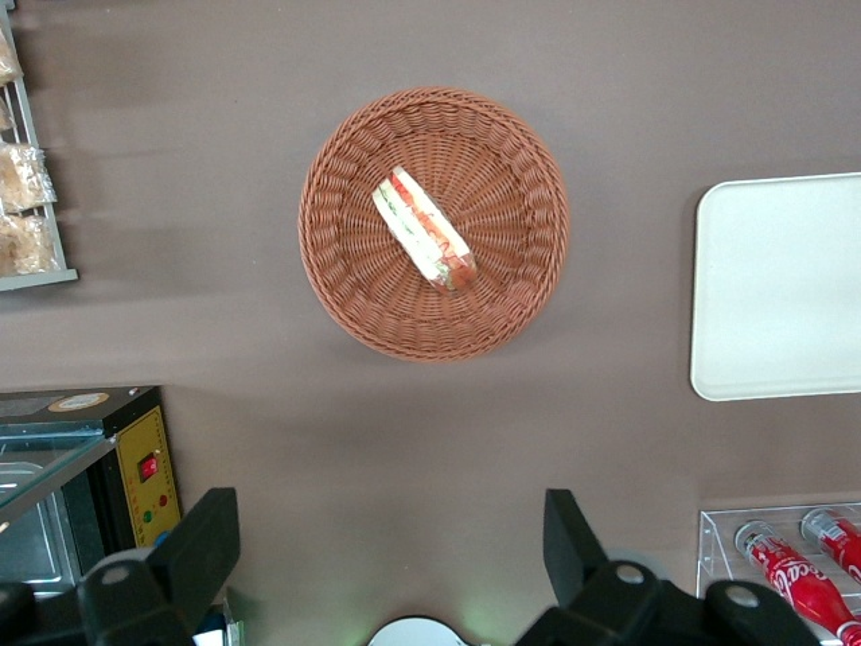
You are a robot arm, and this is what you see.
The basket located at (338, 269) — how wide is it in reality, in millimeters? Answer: 292 mm.
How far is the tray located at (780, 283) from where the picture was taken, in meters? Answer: 0.625 m.
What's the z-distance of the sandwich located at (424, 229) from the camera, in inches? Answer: 20.5 in.
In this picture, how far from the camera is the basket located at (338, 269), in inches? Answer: 23.8 in.
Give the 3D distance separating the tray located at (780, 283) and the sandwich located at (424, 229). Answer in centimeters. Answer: 44.2 cm.
